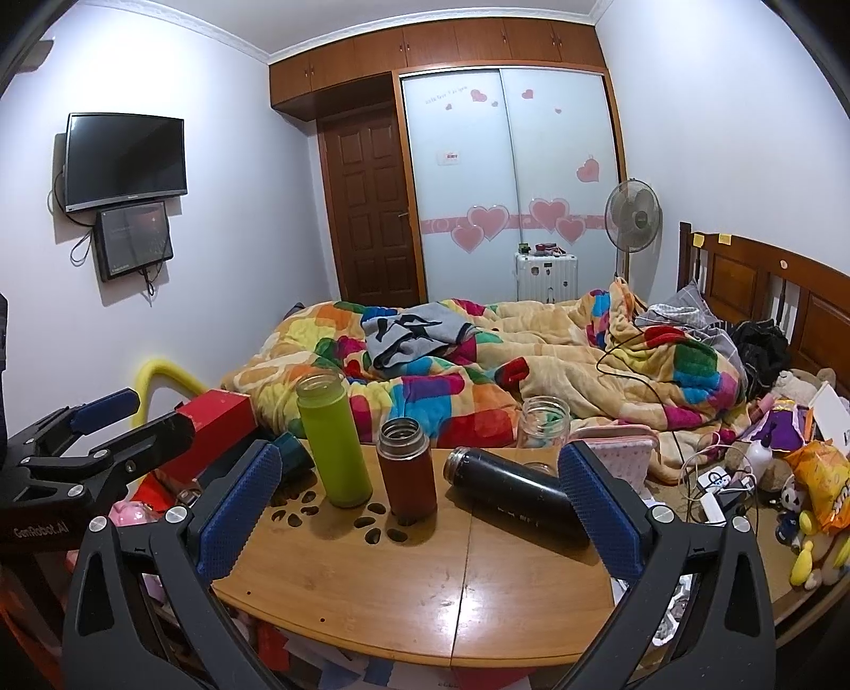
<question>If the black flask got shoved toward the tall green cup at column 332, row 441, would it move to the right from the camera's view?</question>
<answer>no</answer>
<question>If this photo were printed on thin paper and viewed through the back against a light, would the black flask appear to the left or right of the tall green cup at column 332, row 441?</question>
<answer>left</answer>
